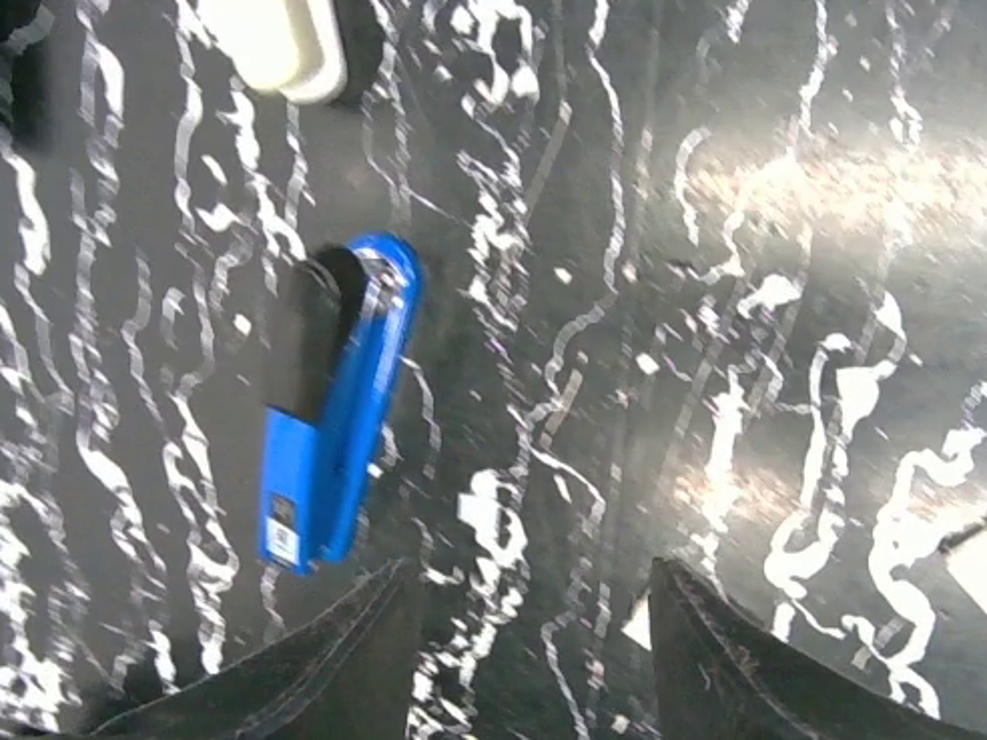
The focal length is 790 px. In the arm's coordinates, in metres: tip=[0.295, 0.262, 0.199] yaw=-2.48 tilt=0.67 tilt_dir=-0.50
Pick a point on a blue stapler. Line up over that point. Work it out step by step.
Blue stapler: pixel (342, 321)
Spot straight below the gripper: (673, 416)
Error right in the picture ≈ -0.117 m
Error up in the picture ≈ 0.038 m
Picture right, in the arm's axes = (cos(yaw), sin(yaw)) = (cos(-2.48), sin(-2.48)) = (-0.789, -0.614)
Picture up, in the arm's axes = (-sin(yaw), cos(yaw)) = (0.614, -0.789)
Move = error right × picture right + error up × picture up = -0.117 × (-0.789, -0.614) + 0.038 × (0.614, -0.789) = (0.116, 0.042) m
Target = tip + move = (0.295, 0.262) + (0.116, 0.042) = (0.411, 0.304) m
Length of the move = √(0.116² + 0.042²) = 0.123 m
Lined up before moving (within 0.02 m)? 0.123 ≥ 0.02, so no
